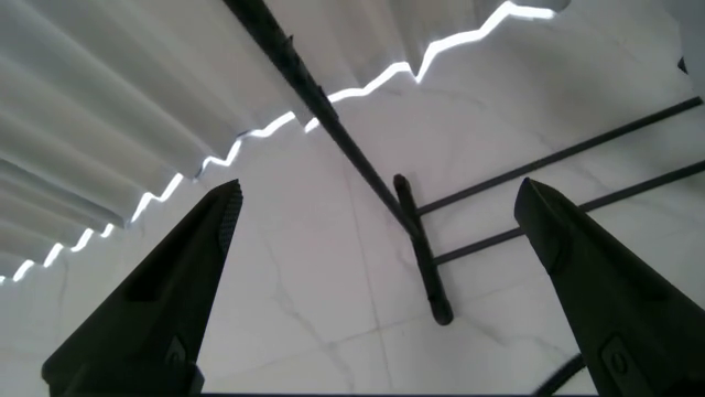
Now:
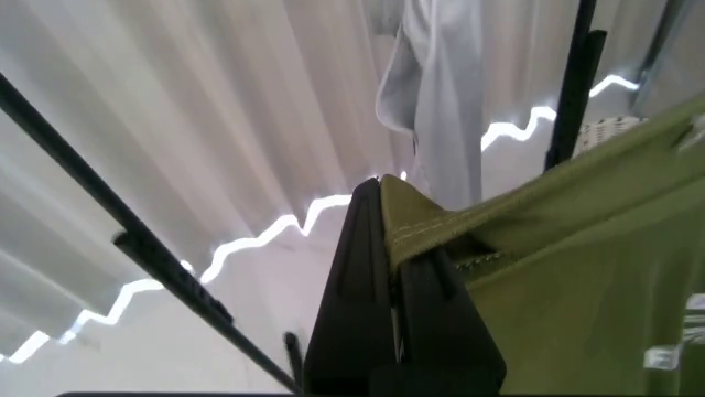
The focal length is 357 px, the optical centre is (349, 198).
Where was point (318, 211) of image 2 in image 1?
[433, 55]
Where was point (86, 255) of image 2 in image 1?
[198, 103]
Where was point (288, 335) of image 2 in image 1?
[398, 178]
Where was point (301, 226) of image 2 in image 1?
[414, 71]
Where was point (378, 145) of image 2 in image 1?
out of view
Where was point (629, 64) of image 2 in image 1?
out of view
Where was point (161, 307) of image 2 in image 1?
[270, 158]
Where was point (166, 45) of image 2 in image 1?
out of view
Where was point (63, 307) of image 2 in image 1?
[187, 156]
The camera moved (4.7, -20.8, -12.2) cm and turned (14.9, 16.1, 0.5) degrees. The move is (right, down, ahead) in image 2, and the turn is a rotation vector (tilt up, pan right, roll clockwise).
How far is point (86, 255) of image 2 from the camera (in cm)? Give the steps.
Same point in image 1: (198, 103)
Lens distortion: small
Without the rotation = (198, 103) rotated by (-14.9, -16.1, -0.5) degrees = (68, 192)
Parallax in y = 192 - 255 = -63 px
Pixels from centre = 192 - 198 = -6 px
Depth = (focal length * move down - pixels from centre * move ahead) / parallax = (357 * (-20.8) - (-6) * (-12.2)) / (-63) = (-7425.6 - 73.2) / (-63) = -7498.8 / (-63) = 119.0 cm
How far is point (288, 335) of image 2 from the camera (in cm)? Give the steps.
Same point in image 1: (398, 178)
Lens distortion: small
Without the rotation = (398, 178) rotated by (-14.9, -16.1, -0.5) degrees = (297, 273)
Parallax in y = 273 - 335 = -62 px
Pixels from centre = 273 - 198 = 75 px
Depth = (focal length * move down - pixels from centre * move ahead) / parallax = (357 * (-20.8) - 75 * (-12.2)) / (-62) = (-7425.6 - (-915)) / (-62) = -6510.6 / (-62) = 105.0 cm
